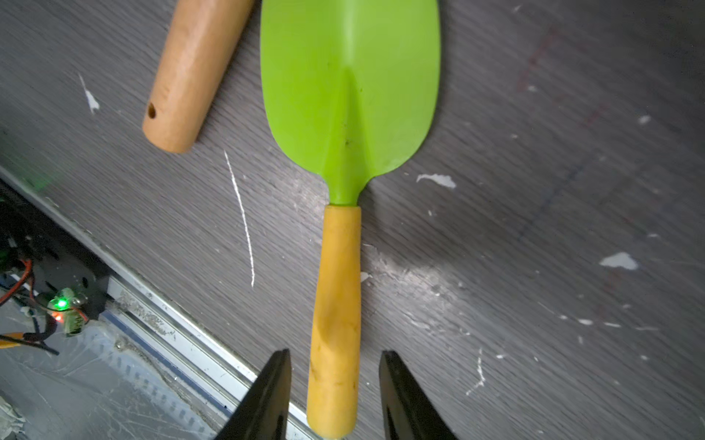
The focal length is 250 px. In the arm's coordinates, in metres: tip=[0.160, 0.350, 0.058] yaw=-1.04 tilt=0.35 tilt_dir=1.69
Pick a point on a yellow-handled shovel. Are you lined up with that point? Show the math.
Yellow-handled shovel: at (335, 304)
Spot straight below the gripper: (351, 336)
Gap right in the picture ~ -0.008 m
Gap up in the picture ~ 0.013 m
Picture right, in the arm's axes = (cos(yaw), sin(yaw)) = (cos(-1.04), sin(-1.04)) = (0.506, -0.862)
Picture up, in the arm's axes = (-sin(yaw), cos(yaw)) = (0.862, 0.506)
Move = gap right * picture right + gap up * picture up = -0.008 * (0.506, -0.862) + 0.013 * (0.862, 0.506) = (0.007, 0.013) m
Goal = tip + move = (0.160, 0.350) + (0.007, 0.013) = (0.167, 0.363) m
Distance to move = sqrt(0.007**2 + 0.013**2) = 0.015 m
Lined up (within 0.02 m)? 0.015 < 0.02, so yes
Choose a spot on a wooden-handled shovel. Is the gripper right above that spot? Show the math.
Wooden-handled shovel: at (191, 76)
Spot straight below the gripper: (351, 336)
Gap right in the picture ~ -0.074 m
Gap up in the picture ~ 0.099 m
Picture right, in the arm's axes = (cos(yaw), sin(yaw)) = (cos(-1.04), sin(-1.04)) = (0.506, -0.862)
Picture up, in the arm's axes = (-sin(yaw), cos(yaw)) = (0.862, 0.506)
Move = gap right * picture right + gap up * picture up = -0.074 * (0.506, -0.862) + 0.099 * (0.862, 0.506) = (0.048, 0.114) m
Goal = tip + move = (0.160, 0.350) + (0.048, 0.114) = (0.208, 0.464) m
Distance to move = sqrt(0.048**2 + 0.114**2) = 0.124 m
Lined up (within 0.02 m)? 0.124 >= 0.02, so no
